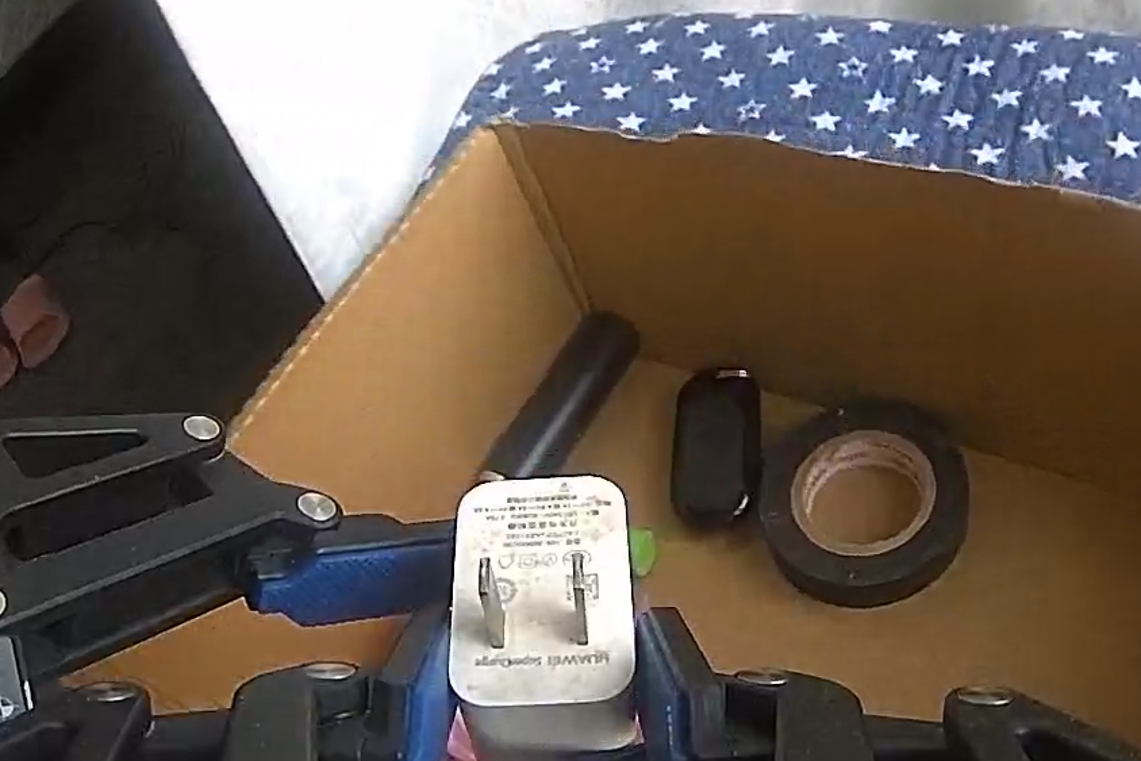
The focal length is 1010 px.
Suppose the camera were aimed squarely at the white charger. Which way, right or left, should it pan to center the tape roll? right
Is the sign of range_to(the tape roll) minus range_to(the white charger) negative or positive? positive
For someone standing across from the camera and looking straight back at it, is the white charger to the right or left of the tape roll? right
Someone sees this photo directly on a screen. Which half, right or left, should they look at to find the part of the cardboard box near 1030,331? right
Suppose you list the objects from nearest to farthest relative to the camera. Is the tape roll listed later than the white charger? yes
